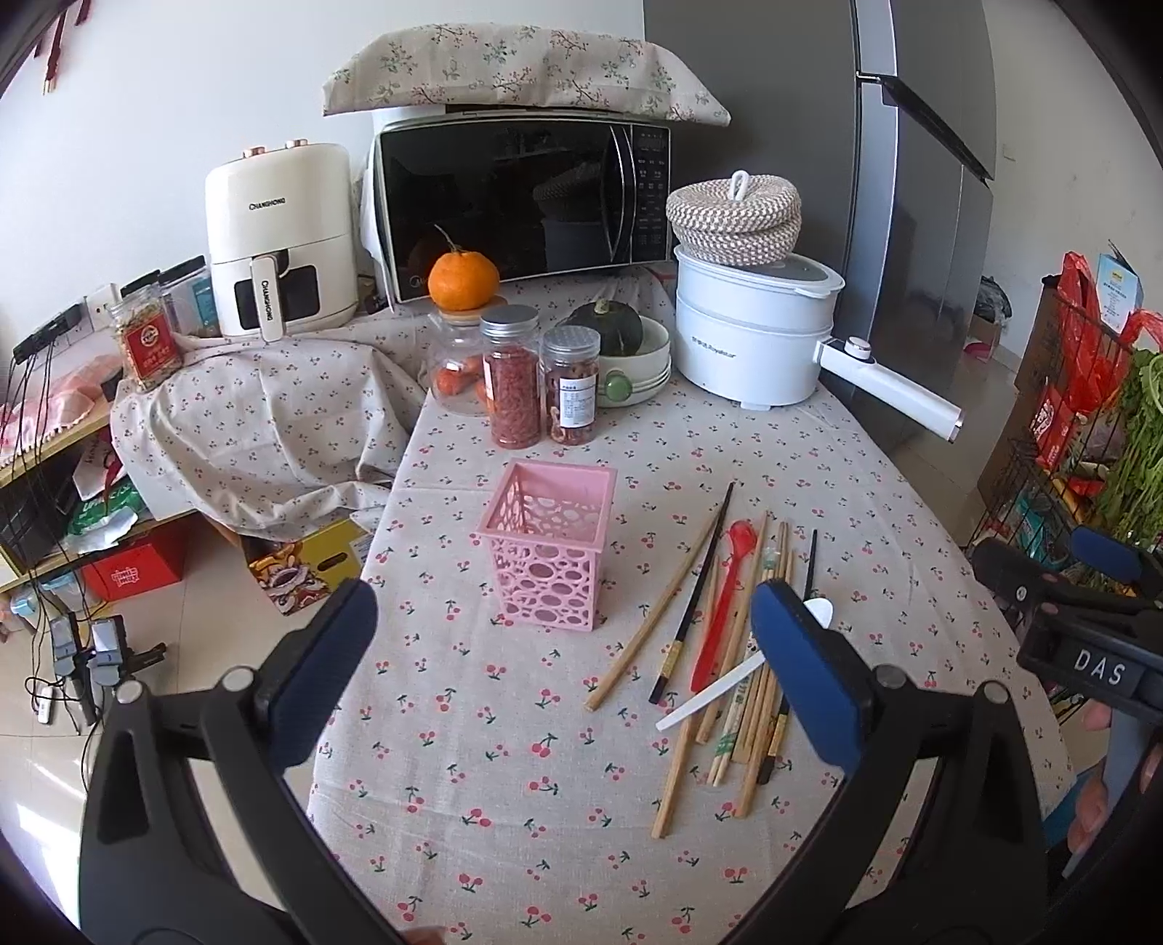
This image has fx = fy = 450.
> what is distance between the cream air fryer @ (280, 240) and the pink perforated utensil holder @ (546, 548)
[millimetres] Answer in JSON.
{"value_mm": 545}
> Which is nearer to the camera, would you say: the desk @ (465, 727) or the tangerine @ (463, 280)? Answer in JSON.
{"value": "desk"}
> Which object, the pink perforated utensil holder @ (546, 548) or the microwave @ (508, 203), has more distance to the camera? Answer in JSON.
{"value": "microwave"}
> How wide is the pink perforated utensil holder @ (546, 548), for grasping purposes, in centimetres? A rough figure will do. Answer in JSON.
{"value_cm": 8}
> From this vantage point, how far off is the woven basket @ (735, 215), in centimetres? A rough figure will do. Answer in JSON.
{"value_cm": 40}
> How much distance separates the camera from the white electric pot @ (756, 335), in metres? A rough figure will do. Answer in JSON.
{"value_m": 0.48}
